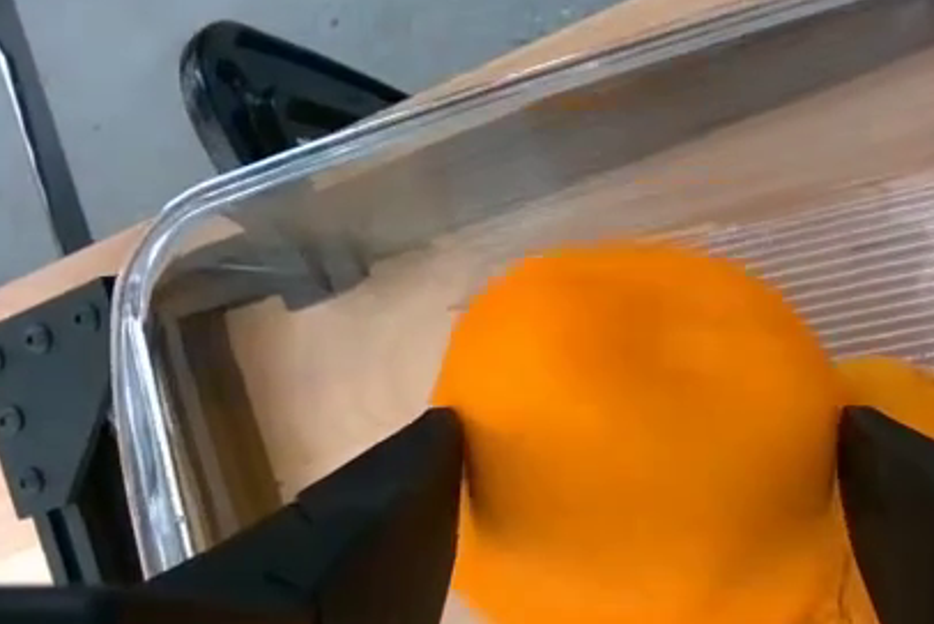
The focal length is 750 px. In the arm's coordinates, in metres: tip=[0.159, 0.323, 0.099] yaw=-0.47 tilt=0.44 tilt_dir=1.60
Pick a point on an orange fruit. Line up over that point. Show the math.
Orange fruit: at (629, 440)
Spot straight below the gripper: (637, 442)
Gap right in the image ≈ 0.000 m
Gap up in the image ≈ 0.002 m
Image right, in the arm's axes = (cos(yaw), sin(yaw)) = (cos(-0.47), sin(-0.47)) = (0.892, -0.453)
Image up, in the arm's axes = (-sin(yaw), cos(yaw)) = (0.453, 0.892)
Move = gap right × image right + gap up × image up = 0.000 × (0.892, -0.453) + 0.002 × (0.453, 0.892) = (0.001, 0.002) m
New position = tip + move = (0.159, 0.323) + (0.001, 0.002) = (0.160, 0.325) m
Distance to move = √(0.001² + 0.002²) = 0.002 m
Lined up to begin with (within 0.02 m)? 0.002 < 0.02, so yes
